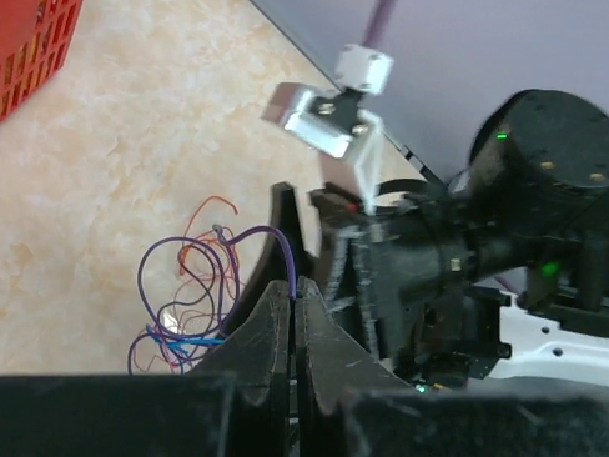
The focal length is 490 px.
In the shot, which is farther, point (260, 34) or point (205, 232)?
point (260, 34)

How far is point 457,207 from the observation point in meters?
0.27

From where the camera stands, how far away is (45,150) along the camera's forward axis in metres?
0.45

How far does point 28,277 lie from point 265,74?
363 millimetres

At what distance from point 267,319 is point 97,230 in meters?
0.39

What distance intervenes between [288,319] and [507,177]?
160 mm

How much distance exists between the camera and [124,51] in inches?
20.77

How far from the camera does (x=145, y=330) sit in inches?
17.09

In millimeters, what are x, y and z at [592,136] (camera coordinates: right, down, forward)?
(134, -43, 229)

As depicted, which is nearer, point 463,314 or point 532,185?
point 532,185

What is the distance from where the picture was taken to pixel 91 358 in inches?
16.03

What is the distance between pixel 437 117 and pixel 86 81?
45.3 centimetres

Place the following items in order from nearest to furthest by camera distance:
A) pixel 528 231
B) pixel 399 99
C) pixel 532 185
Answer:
pixel 532 185 < pixel 528 231 < pixel 399 99

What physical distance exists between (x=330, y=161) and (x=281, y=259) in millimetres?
73

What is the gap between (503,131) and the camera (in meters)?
0.23

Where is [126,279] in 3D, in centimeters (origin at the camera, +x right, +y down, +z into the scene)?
(-16.4, 4.6, 44.4)

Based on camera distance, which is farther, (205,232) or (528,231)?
(205,232)

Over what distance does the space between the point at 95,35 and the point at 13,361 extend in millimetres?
345

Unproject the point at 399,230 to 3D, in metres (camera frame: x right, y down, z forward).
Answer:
(0.049, 0.001, 0.253)

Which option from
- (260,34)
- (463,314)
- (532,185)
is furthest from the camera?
(260,34)

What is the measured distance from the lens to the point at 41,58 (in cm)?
40.9

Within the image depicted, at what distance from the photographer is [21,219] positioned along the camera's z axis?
419mm

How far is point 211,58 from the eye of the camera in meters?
0.58
